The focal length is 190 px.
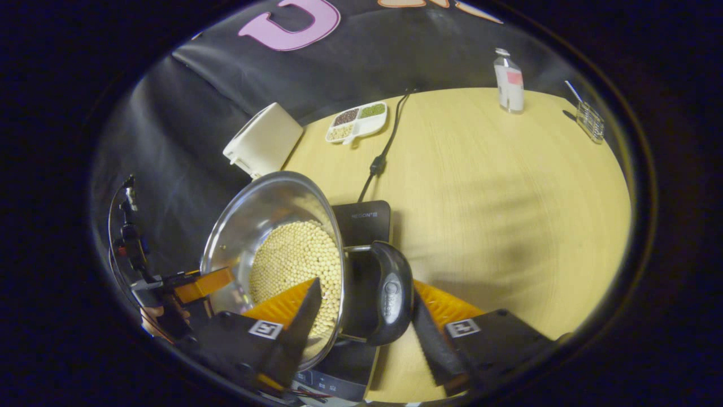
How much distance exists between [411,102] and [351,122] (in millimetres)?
185

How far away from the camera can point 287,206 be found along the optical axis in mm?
231

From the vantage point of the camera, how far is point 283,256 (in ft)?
0.724

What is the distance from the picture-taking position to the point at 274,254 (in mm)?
231

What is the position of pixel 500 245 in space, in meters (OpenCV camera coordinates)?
(0.171, 0.051, 0.174)

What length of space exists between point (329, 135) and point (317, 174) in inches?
5.58

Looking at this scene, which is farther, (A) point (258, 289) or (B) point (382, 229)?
(A) point (258, 289)

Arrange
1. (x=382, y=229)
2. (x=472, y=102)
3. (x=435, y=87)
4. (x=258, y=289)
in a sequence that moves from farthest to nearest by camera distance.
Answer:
1. (x=435, y=87)
2. (x=472, y=102)
3. (x=258, y=289)
4. (x=382, y=229)

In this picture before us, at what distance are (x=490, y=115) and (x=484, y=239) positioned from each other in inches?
12.62

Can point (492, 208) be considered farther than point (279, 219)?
No

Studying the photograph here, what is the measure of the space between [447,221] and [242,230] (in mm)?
308

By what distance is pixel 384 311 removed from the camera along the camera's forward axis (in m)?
0.094

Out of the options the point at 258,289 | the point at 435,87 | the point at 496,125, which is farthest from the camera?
the point at 435,87

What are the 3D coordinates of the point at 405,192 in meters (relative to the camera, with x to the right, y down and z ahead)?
(0.067, -0.029, 0.276)

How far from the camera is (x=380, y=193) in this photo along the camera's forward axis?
0.294 meters

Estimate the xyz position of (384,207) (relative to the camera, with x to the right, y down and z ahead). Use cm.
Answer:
(2.5, -0.2, 20.2)

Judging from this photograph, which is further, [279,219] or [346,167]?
[346,167]

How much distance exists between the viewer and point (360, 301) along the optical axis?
152 millimetres

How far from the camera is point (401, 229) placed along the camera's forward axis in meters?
0.249

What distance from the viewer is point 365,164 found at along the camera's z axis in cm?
34.5

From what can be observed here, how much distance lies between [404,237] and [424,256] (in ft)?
0.141

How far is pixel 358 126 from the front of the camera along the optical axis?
1.324 feet

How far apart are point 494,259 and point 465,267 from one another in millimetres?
39
